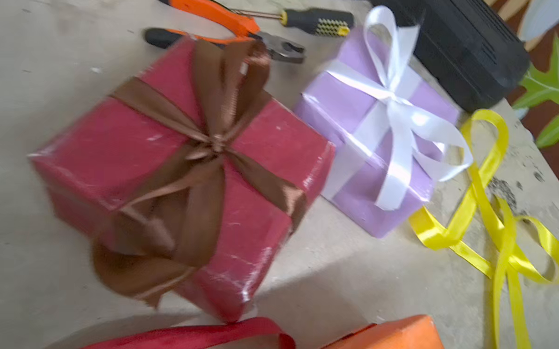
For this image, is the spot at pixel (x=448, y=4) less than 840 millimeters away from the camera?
Yes
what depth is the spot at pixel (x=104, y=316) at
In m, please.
I'd say 0.211 meters.
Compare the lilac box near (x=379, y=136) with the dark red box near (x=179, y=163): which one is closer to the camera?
The dark red box sits closer.
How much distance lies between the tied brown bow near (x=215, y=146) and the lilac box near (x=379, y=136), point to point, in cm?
Just about 13.1 centimeters.
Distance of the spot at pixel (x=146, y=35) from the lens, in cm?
About 31.8 centimeters from the camera.
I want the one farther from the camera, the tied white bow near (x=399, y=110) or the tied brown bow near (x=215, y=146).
The tied white bow is further.
